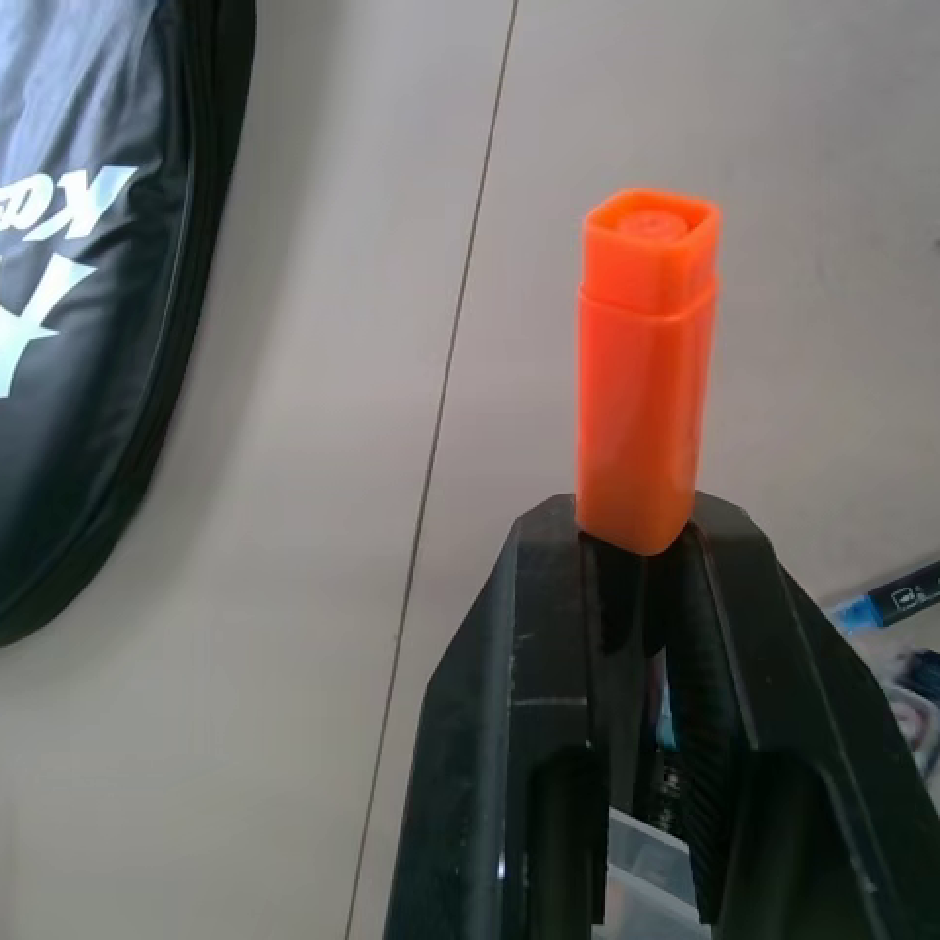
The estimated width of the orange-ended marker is 1 cm.
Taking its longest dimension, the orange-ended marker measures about 3 cm.
